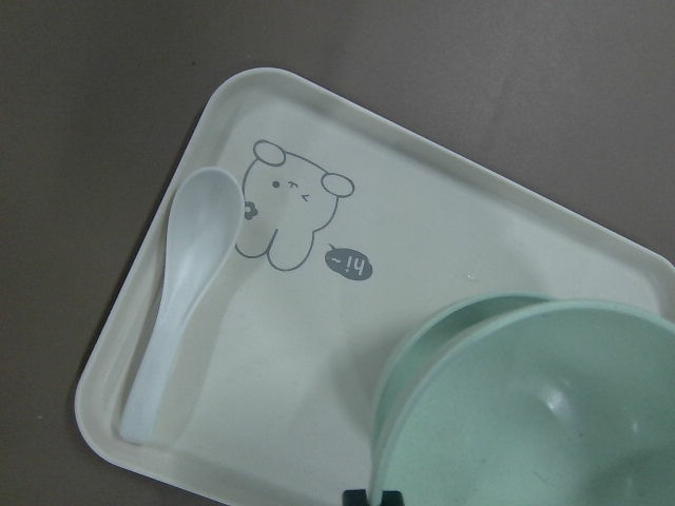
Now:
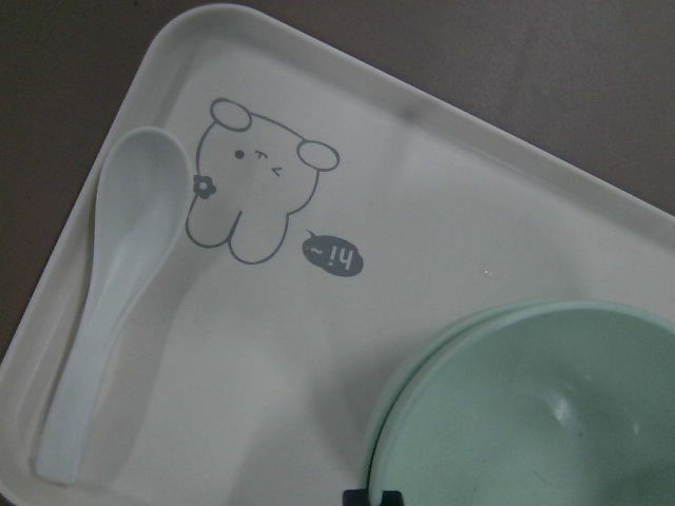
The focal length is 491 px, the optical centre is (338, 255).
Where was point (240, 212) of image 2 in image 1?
[277, 230]
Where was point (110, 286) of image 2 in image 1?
[179, 288]
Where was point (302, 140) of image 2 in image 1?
[325, 173]
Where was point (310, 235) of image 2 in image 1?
[331, 248]
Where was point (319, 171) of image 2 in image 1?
[338, 197]
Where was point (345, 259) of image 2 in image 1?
[358, 267]
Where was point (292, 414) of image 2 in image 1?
[317, 388]
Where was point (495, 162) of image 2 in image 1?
[476, 190]
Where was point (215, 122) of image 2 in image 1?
[257, 159]
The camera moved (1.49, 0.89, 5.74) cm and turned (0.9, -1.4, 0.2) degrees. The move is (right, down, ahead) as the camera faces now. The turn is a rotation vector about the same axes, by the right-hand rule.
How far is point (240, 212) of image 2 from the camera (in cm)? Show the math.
In image 1: (277, 230)
Lens distortion: small
Corrected for the turn = (277, 230) rotated by (-0.9, 1.4, -0.2) degrees = (289, 238)
Disparity in x = 289 - 240 = 49 px
Pixels from centre = 289 - 338 = -49 px
Depth = (focal length * move right - pixels from centre * move ahead) / disparity = (491 * 1.49 - (-49) * 5.74) / 49 = (731.59 - (-281.26)) / 49 = 1012.85 / 49 = 20.7 cm
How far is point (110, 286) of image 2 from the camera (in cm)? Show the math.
In image 1: (179, 288)
Lens distortion: small
Corrected for the turn = (179, 288) rotated by (-0.9, 1.4, -0.2) degrees = (192, 296)
Disparity in x = 192 - 110 = 82 px
Pixels from centre = 192 - 338 = -146 px
Depth = (focal length * move right - pixels from centre * move ahead) / disparity = (491 * 1.49 - (-146) * 5.74) / 82 = (731.59 - (-838.04)) / 82 = 1569.63 / 82 = 19.1 cm
